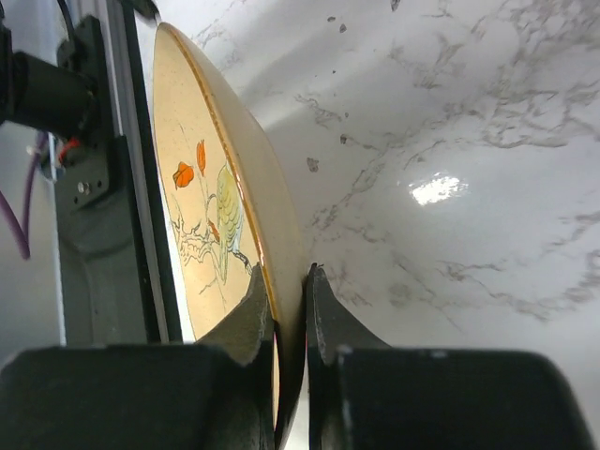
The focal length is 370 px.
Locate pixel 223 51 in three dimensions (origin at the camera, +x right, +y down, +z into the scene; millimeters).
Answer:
(-57, -134, 279)

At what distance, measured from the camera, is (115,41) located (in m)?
0.361

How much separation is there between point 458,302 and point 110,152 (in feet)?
1.017

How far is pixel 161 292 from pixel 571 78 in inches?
11.50

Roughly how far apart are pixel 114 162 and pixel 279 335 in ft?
0.974

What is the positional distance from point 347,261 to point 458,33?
13.4cm

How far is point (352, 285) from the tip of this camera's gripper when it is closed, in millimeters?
67

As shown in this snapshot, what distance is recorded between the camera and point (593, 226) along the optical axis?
153 millimetres

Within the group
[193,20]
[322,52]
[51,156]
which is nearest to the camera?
[322,52]

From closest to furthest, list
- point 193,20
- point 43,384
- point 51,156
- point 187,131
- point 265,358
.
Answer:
point 43,384, point 265,358, point 187,131, point 193,20, point 51,156

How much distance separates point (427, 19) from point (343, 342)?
192 millimetres

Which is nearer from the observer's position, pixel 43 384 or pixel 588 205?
pixel 43 384

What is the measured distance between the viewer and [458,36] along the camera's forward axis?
0.618 feet

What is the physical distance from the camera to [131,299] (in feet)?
0.996

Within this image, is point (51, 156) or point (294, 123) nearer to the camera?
point (294, 123)

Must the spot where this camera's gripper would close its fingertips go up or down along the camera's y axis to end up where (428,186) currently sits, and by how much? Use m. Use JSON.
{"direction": "up", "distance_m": 0.041}

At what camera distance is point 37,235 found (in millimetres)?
395

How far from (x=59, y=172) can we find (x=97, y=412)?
0.436 meters

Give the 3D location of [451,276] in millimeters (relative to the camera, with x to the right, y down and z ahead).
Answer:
(75, 25, 180)

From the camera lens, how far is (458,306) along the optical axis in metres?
0.177

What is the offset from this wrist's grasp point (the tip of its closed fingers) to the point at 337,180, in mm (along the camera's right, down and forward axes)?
(25, -48, 68)

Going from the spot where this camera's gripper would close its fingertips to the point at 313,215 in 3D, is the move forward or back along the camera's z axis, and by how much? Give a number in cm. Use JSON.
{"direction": "forward", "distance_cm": 7.5}

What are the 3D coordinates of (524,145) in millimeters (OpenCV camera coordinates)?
(105, -37, 169)

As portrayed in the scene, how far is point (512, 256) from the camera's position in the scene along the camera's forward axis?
6.57 inches

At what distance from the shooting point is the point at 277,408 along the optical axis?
0.103 metres

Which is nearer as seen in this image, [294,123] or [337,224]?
[337,224]

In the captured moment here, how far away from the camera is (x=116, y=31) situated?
36.3 centimetres
